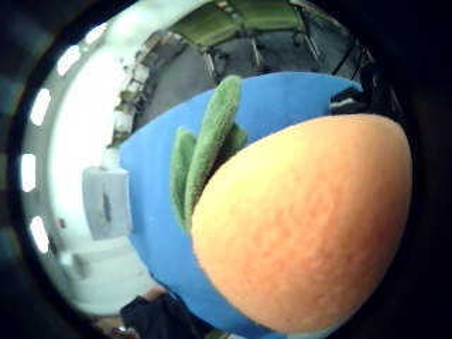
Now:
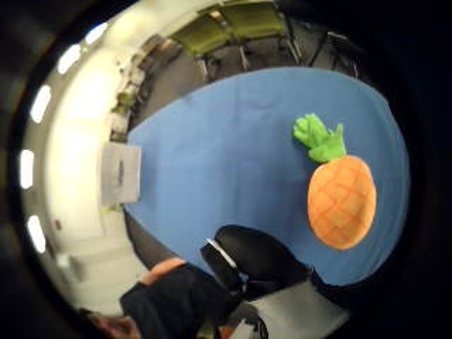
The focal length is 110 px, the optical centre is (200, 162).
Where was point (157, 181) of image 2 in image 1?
[146, 229]
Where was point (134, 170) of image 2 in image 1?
[123, 202]
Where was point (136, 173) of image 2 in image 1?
[125, 205]
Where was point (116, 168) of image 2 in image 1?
[101, 204]
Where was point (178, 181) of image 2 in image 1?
[169, 248]
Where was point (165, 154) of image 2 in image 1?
[152, 203]
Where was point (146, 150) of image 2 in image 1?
[133, 181]
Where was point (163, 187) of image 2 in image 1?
[153, 240]
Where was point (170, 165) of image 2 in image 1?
[158, 222]
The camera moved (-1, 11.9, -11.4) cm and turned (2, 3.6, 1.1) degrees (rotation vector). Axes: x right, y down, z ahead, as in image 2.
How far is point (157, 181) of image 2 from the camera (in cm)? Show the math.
In image 1: (146, 229)
Lens distortion: too large to triangulate
Estimated depth ≈ 32.7 cm
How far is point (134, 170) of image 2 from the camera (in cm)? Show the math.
In image 1: (123, 202)
Lens distortion: too large to triangulate
Estimated depth ≈ 39.2 cm
